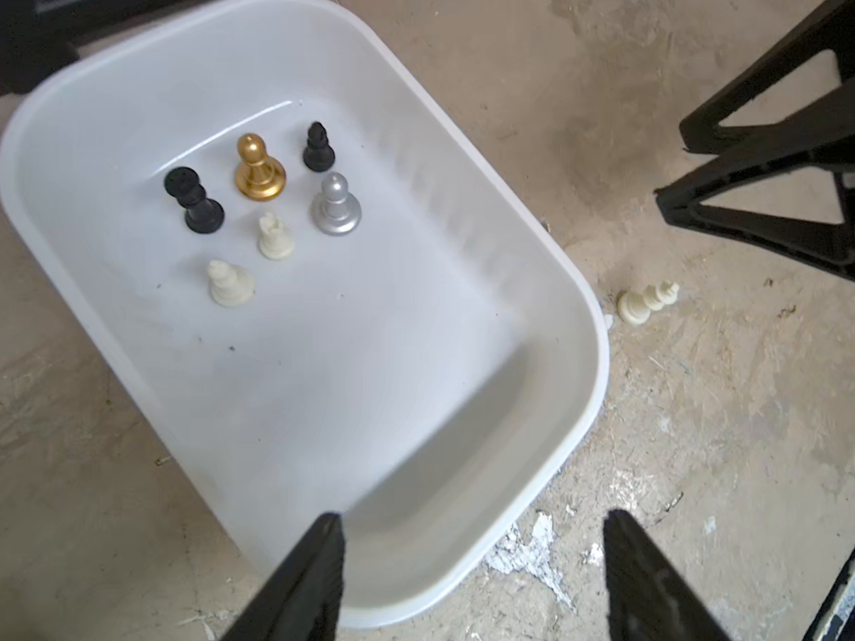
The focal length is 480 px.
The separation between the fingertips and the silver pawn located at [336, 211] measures 19 cm.
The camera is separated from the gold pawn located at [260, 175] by 25 cm.
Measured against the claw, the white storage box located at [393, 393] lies left.
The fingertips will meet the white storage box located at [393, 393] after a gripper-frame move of 4 cm left, 8 cm down and 13 cm forward.
